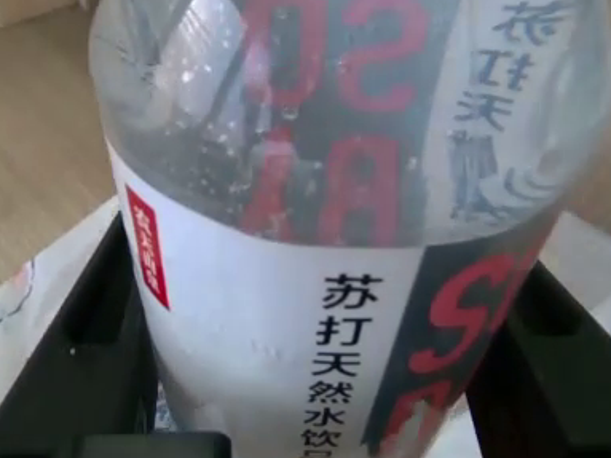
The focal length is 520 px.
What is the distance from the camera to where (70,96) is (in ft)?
1.318

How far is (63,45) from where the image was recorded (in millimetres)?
438

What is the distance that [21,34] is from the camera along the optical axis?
43.8cm

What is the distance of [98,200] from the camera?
0.345 m

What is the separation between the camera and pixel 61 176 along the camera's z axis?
35.1 centimetres

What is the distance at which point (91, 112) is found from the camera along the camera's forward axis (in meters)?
0.395
